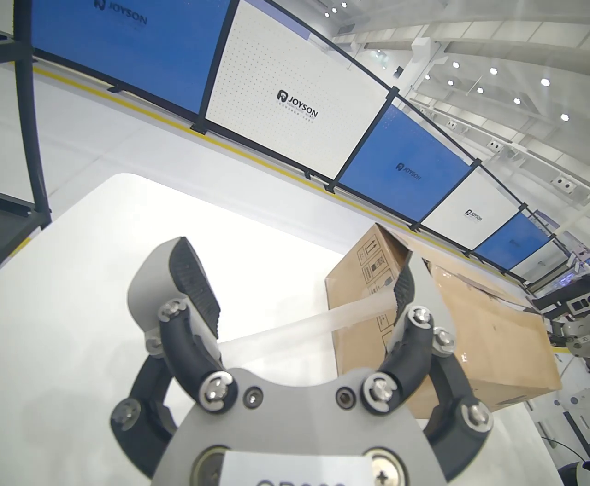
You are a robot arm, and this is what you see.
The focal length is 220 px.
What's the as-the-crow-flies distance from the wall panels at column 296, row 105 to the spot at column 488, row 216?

312 centimeters.

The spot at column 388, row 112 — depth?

211 centimeters.

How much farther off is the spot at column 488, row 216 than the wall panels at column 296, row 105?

110 centimeters.

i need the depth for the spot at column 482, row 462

32 centimeters.

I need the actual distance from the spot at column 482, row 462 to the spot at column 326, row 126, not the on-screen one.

237 centimeters.

